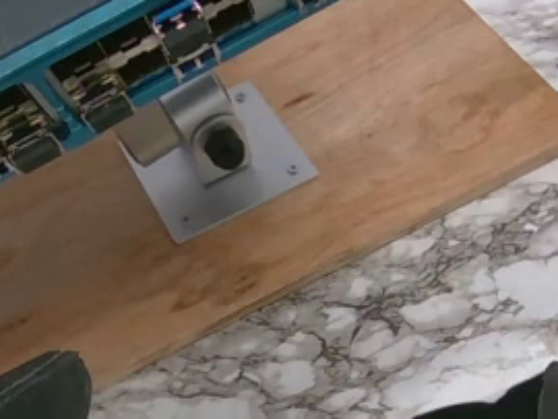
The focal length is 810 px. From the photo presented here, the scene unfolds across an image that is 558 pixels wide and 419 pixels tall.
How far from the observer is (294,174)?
520mm

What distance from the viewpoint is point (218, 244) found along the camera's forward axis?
1.627 feet

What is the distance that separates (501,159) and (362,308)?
5.23 inches

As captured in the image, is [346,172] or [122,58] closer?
[122,58]

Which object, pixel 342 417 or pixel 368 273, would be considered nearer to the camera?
pixel 342 417

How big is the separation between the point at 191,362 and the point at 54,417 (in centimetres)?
33.7

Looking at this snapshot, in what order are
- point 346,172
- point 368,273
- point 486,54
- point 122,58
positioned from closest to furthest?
point 122,58
point 368,273
point 346,172
point 486,54

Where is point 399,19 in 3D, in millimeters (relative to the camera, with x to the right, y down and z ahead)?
(89, -137, 599)

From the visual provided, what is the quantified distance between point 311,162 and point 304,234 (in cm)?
5.6

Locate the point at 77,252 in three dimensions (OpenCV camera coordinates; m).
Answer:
(-0.123, 0.028, 0.506)

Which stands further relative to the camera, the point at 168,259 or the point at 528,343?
the point at 168,259

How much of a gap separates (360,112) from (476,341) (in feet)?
0.590

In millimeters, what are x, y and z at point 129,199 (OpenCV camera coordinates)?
(-95, -6, 525)

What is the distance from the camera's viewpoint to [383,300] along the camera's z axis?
1.550 ft

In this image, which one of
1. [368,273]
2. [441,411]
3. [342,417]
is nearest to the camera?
[441,411]

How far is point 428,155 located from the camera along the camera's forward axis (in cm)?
51.8

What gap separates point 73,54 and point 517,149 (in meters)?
0.356

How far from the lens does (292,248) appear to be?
0.488m

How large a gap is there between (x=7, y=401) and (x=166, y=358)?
14.16 inches

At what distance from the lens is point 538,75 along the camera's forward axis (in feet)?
1.800

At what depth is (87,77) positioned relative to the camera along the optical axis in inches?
9.05

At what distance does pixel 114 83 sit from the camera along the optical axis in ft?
0.774

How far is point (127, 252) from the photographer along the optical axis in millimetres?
501
